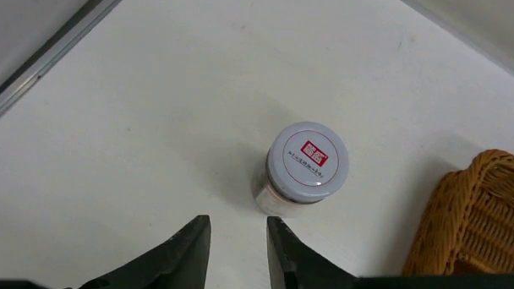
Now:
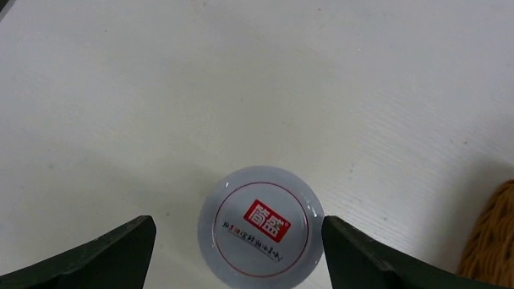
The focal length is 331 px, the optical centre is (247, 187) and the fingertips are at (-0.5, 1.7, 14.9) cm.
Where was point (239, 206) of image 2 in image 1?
[298, 143]
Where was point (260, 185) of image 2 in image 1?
[310, 132]
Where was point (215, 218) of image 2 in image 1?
[283, 148]
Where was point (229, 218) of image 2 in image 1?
[292, 149]
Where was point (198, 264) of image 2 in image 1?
[238, 210]
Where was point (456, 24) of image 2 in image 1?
[416, 70]
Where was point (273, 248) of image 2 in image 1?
[318, 170]
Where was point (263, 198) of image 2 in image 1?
[312, 140]
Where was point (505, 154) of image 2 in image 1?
[446, 155]
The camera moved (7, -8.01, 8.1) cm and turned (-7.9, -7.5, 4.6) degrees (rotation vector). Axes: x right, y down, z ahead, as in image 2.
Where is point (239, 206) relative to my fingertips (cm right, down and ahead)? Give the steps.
Match in image 1: (298, 143)
Lens distortion: small
Without the rotation = (298, 143) rotated by (7.9, 7.5, -4.6) degrees = (340, 87)
Shift in y = 87 - 206 = -119 px
Pixels from centre = 87 - 187 = -100 px
Depth = (focal length × move down - pixels from centre × move ahead) / shift = (331 × (-8.01) - (-100) × 8.1) / (-119) = (-2651.31 - (-810)) / (-119) = -1841.31 / (-119) = 15.5 cm
Right of the camera = (x - centre x) × depth / focal length = (239 - 247) × 15.5 / 331 = -0.4 cm
Down from the camera = (y - centre y) × depth / focal length = (206 - 187) × 15.5 / 331 = 0.9 cm
Offset = (right, down, depth) - fingertips = (-0.4, 0.9, 15.5) - (-0.5, 1.7, 14.9) = (0.1, -0.8, 0.6) cm
Between the fingers? maybe
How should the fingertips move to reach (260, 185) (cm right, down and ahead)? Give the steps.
Match in image 1: (310, 132)
Lens distortion: small
Without the rotation = (310, 132) rotated by (7.9, 7.5, -4.6) degrees = (353, 74)
Shift in y = 74 - 185 = -111 px
Pixels from centre = 74 - 187 = -113 px
Depth = (focal length × move down - pixels from centre × move ahead) / shift = (331 × (-8.01) - (-113) × 8.1) / (-111) = (-2651.31 - (-915.3)) / (-111) = -1736.01 / (-111) = 15.6 cm
Right of the camera = (x - centre x) × depth / focal length = (260 - 247) × 15.6 / 331 = 0.6 cm
Down from the camera = (y - centre y) × depth / focal length = (185 - 187) × 15.6 / 331 = -0.1 cm
Offset = (right, down, depth) - fingertips = (0.6, -0.1, 15.6) - (-0.5, 1.7, 14.9) = (1.1, -1.8, 0.7) cm
Between the fingers? no
